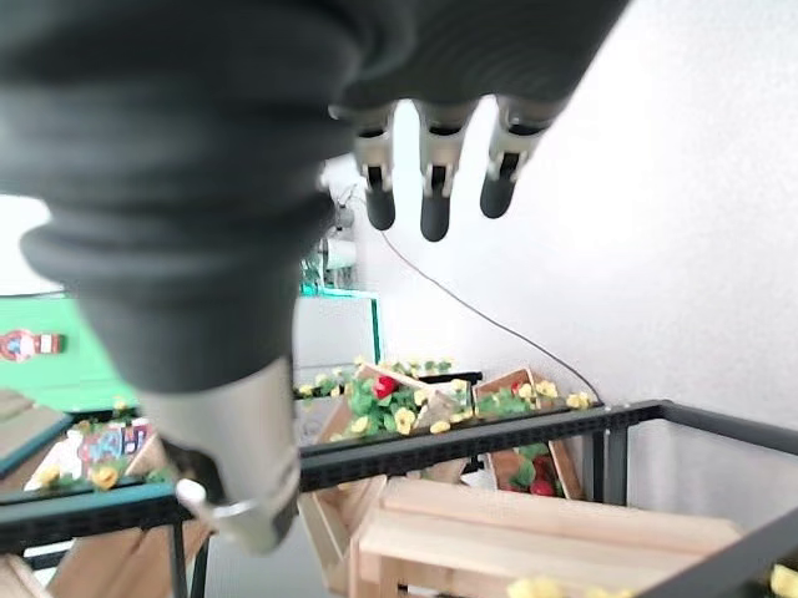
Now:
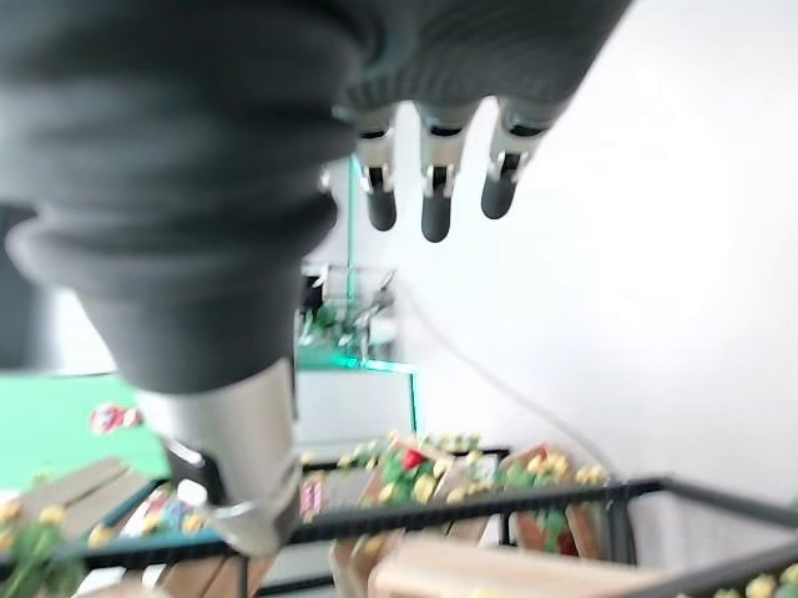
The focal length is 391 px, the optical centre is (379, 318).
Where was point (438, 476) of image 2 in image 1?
[419, 405]
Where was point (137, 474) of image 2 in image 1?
[45, 409]
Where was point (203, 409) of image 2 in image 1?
on the gripper
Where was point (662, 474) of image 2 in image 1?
[656, 401]
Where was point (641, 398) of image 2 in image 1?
[643, 318]
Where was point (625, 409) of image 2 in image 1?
[621, 330]
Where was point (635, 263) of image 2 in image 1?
[656, 162]
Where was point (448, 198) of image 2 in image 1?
on the gripper
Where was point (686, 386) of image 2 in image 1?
[701, 305]
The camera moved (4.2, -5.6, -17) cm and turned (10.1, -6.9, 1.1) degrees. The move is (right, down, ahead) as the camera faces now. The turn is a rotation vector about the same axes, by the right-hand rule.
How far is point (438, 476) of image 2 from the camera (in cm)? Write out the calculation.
In image 1: (419, 405)
Lens distortion: small
With the camera's turn undone = (419, 405) rotated by (-10.1, 6.9, -1.1) degrees = (474, 483)
Shift in x = 474 - 438 = 36 px
Pixels from centre = 474 - 379 = 95 px
Depth = (focal length * move right - pixels from centre * move ahead) / shift = (391 * 4.2 - 95 * (-17)) / 36 = (1642.2 - (-1615)) / 36 = 3257.2 / 36 = 90.5 cm
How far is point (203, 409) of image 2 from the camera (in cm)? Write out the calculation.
In image 1: it moves with the camera, so can't triangulate
Depth ~ 8.0 cm
